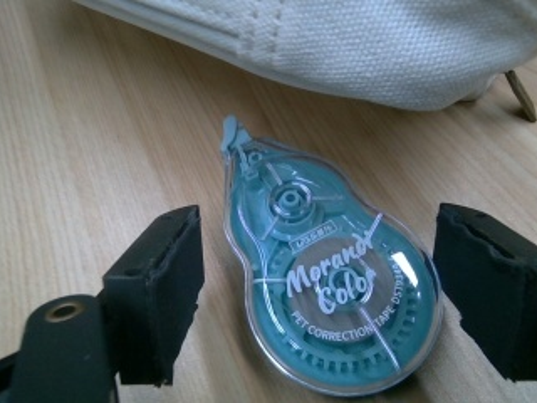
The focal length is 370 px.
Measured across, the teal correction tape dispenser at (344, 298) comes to 49 mm.
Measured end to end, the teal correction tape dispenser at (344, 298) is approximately 71 mm.
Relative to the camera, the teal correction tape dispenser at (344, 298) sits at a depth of 97 mm.
